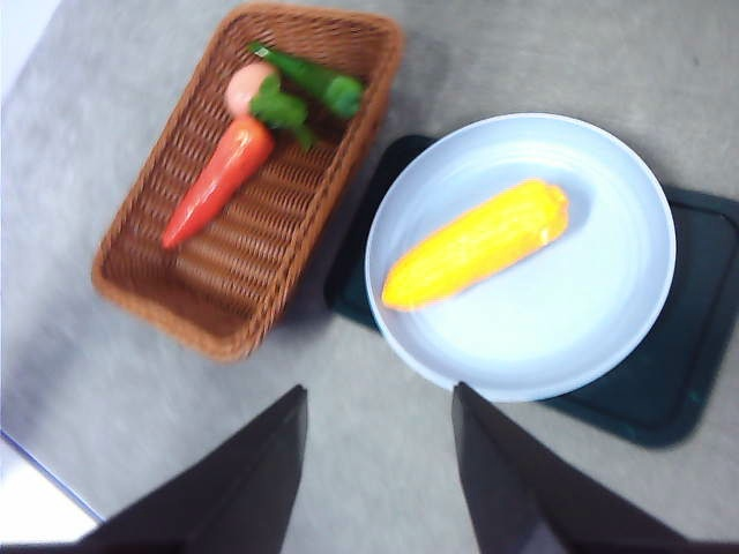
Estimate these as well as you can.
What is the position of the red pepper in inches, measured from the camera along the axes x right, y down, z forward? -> (-4.4, -4.2, 17.0)
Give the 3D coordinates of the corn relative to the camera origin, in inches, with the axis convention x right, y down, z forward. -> (3.0, -1.1, 12.9)
